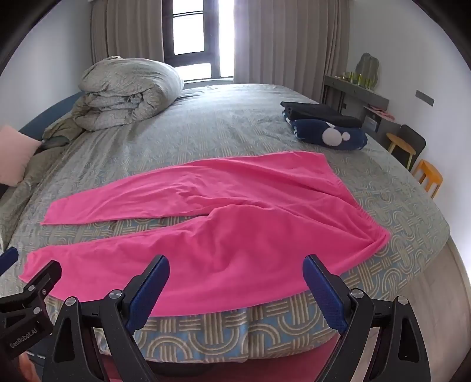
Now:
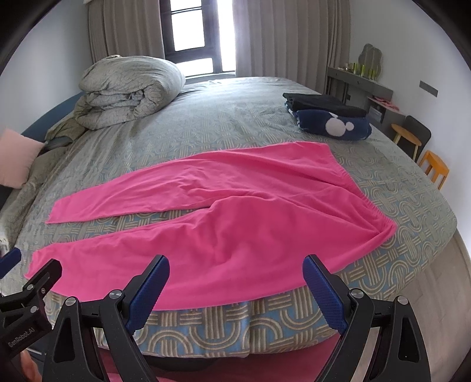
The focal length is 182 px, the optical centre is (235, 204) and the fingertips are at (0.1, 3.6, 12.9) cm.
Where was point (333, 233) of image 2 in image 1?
[329, 242]
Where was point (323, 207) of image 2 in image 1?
[319, 217]
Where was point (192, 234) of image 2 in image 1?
[191, 241]
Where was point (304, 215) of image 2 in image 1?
[300, 225]
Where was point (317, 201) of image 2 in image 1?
[314, 211]
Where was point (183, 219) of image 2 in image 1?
[182, 226]
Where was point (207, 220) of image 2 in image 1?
[206, 228]
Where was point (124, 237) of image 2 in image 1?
[122, 242]
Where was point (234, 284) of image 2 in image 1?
[233, 291]
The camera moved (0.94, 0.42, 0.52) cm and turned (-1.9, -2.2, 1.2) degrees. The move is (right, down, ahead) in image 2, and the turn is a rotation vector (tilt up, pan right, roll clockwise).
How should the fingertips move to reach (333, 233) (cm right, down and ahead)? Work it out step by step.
In image 1: (329, 242)
Lens distortion: too large to triangulate
Depth by eye ≈ 26.3 cm
Right of the camera ≈ 16.0 cm
Down from the camera ≈ 4.6 cm
From the fingertips = (right, down, depth) - fingertips = (16.0, 4.6, 26.3) - (0.1, 3.6, 12.9) = (15.9, 1.0, 13.4) cm
Is that point where the fingertips would close? no
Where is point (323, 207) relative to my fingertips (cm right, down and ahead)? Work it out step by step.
In image 1: (319, 217)
Lens distortion: small
With the camera's turn undone = (319, 217) rotated by (1.9, 2.2, -1.2) degrees = (328, 209)
Parallax in x = 328 - 323 = 5 px, too small to triangulate
Depth by eye ≈ 30.5 cm
Right of the camera ≈ 16.2 cm
Down from the camera ≈ 0.5 cm
From the fingertips = (right, down, depth) - fingertips = (16.2, 0.5, 30.5) - (0.1, 3.6, 12.9) = (16.1, -3.1, 17.6) cm
Is that point where the fingertips would close? no
